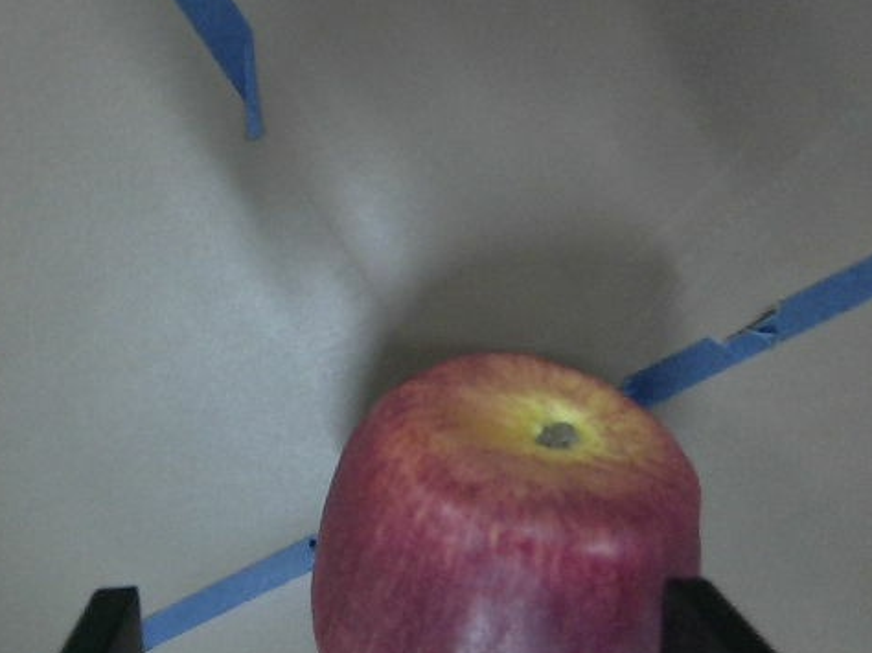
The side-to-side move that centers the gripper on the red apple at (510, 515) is 1.9 centimeters right.
